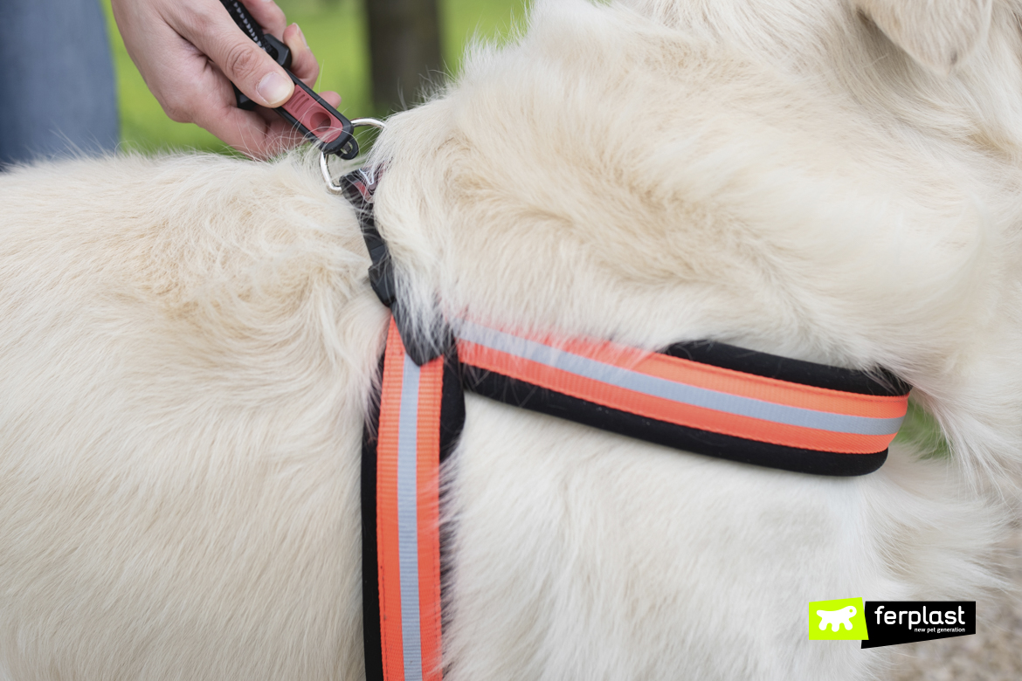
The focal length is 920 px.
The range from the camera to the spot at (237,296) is 43 centimeters.
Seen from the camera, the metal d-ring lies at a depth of 49 centimeters.
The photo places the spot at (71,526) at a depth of 42 centimeters.
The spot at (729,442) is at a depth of 40 centimeters.
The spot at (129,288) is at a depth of 43 centimeters.
